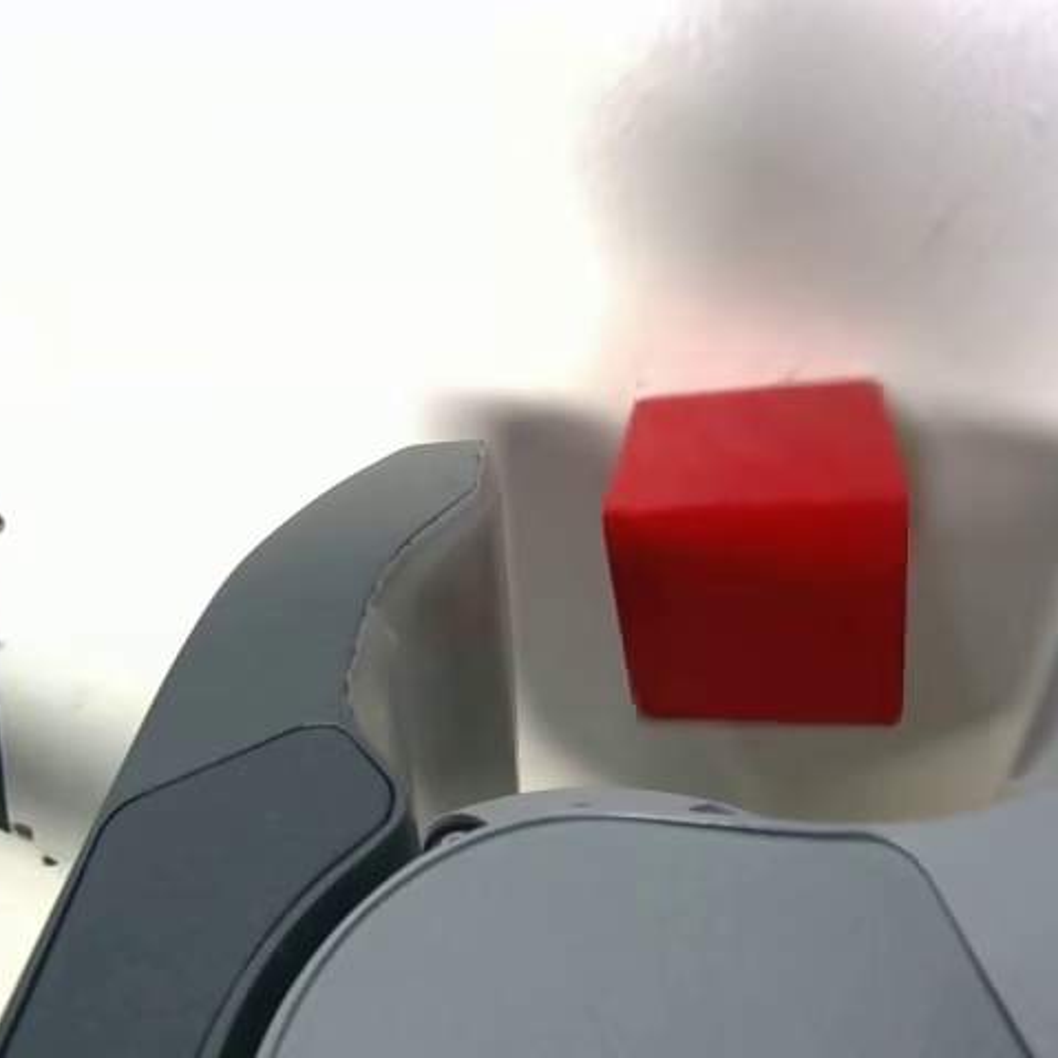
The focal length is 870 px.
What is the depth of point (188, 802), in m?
0.072
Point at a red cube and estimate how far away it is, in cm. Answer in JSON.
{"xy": [752, 504], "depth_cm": 11.4}
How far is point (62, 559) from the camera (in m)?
0.214
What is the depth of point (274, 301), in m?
0.161
